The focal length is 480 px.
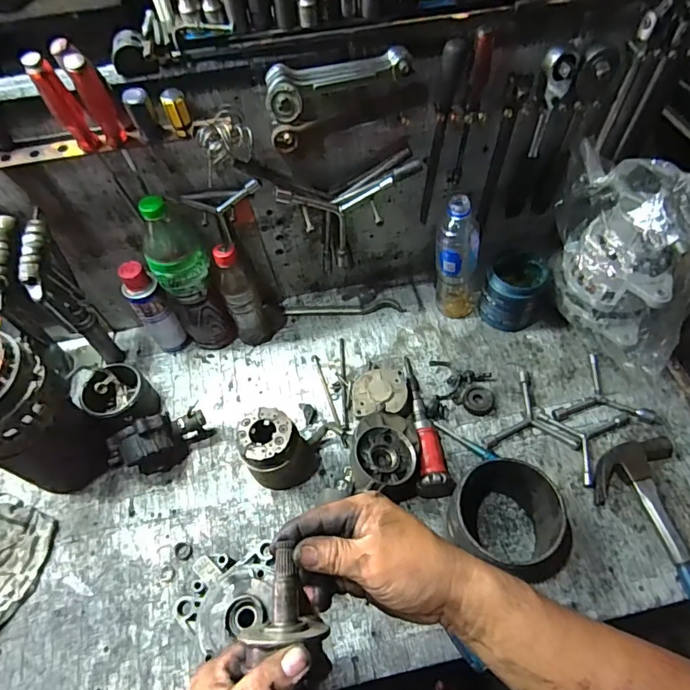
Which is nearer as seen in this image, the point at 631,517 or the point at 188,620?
the point at 188,620

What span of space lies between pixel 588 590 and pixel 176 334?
68.3 cm

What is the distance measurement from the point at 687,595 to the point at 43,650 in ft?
2.532

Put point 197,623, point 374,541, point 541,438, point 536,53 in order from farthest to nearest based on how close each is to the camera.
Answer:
point 541,438
point 536,53
point 197,623
point 374,541

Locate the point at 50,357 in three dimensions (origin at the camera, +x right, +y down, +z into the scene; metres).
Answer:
(-0.454, 0.021, 0.762)

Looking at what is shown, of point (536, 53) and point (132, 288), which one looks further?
point (132, 288)

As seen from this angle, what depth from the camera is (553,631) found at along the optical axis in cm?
32.9

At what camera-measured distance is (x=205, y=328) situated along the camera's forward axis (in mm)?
764

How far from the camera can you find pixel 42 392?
572 millimetres

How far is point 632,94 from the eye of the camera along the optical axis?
0.622 m

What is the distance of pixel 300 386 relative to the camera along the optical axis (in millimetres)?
753

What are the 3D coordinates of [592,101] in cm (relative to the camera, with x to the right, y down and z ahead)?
(31.5, -30.7, 60.8)

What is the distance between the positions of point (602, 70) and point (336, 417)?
0.556 metres

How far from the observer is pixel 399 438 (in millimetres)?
622

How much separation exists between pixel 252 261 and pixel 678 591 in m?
0.724

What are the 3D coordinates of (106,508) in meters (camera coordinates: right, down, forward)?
(-0.328, 0.227, 0.668)

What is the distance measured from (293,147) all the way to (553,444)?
0.527 m

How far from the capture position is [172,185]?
62.9 cm

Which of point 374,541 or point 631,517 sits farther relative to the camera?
point 631,517

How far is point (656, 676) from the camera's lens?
0.312 m

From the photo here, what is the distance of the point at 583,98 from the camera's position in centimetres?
60.0

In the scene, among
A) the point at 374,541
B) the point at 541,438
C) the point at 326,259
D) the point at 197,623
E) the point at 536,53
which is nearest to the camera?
the point at 374,541

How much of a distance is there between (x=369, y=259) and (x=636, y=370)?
44.7 centimetres
